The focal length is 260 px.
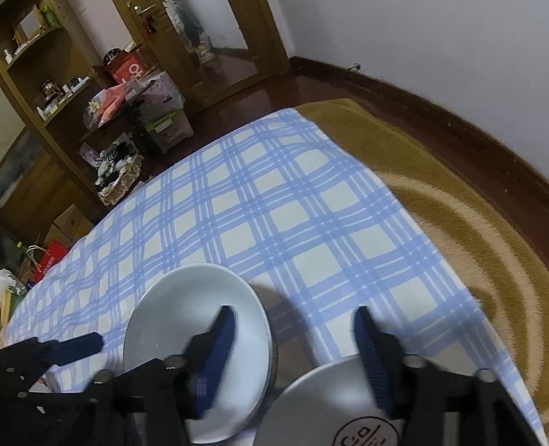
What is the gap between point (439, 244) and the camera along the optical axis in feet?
0.58

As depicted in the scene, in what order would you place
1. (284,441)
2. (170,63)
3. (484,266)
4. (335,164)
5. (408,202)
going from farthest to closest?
(170,63)
(335,164)
(408,202)
(484,266)
(284,441)

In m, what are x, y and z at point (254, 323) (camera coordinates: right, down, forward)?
(-0.013, 0.062, 0.152)

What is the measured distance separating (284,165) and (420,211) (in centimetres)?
14.8

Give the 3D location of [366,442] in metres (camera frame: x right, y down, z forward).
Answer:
(0.052, 0.127, 0.104)

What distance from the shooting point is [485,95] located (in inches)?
22.75

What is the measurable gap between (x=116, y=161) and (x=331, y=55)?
1356mm

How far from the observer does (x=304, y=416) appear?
107 mm

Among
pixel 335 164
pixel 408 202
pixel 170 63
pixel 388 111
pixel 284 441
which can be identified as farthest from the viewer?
pixel 170 63

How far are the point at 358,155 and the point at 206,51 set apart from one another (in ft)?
14.12

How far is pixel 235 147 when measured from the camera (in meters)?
0.33

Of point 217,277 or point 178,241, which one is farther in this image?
point 178,241

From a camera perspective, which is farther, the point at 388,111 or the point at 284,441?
the point at 388,111

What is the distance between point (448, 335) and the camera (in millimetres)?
133

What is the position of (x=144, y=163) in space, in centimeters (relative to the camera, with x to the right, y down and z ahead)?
(-73.2, -34.3, 130.6)

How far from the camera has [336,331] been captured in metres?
0.16

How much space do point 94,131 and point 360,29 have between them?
4.378 feet

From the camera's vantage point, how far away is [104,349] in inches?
8.42

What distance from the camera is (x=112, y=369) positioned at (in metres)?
0.19

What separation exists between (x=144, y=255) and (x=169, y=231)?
4.3cm

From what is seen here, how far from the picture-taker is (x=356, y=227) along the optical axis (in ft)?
0.68

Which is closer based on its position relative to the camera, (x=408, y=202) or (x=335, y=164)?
(x=408, y=202)

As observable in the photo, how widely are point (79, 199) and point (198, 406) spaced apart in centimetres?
153.2
